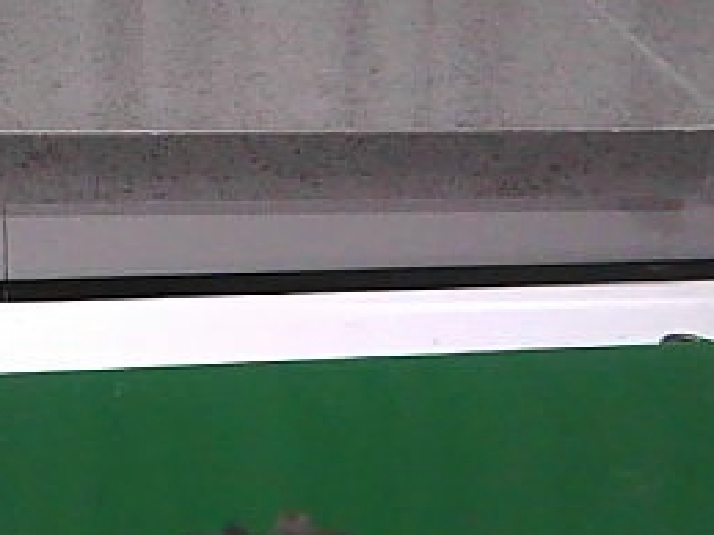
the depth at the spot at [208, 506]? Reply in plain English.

In this image, the depth of the spot at [208, 506] is roughly 17.7 inches.

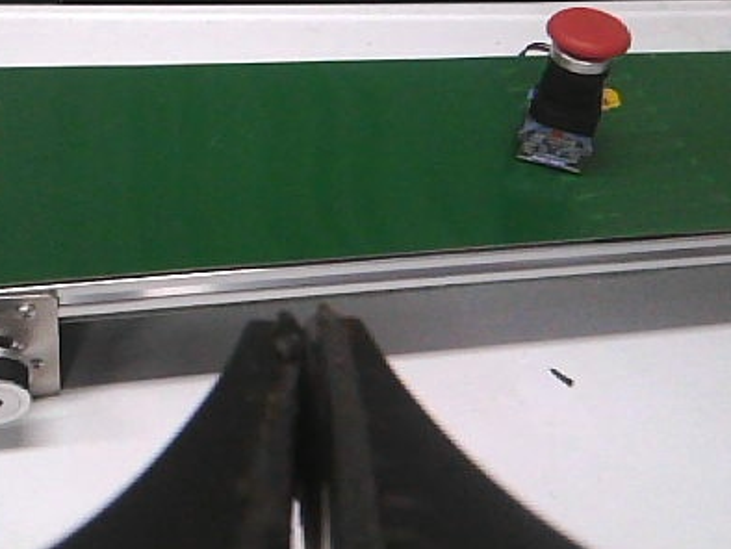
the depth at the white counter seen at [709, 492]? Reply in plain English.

In this image, the depth of the white counter seen at [709, 492] is roughly 17.0 inches.

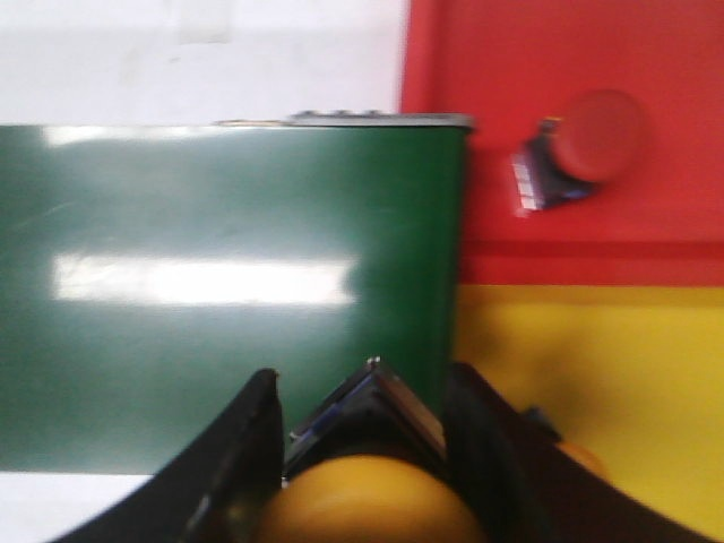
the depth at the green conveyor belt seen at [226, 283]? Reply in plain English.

In this image, the depth of the green conveyor belt seen at [226, 283] is roughly 9.4 inches.

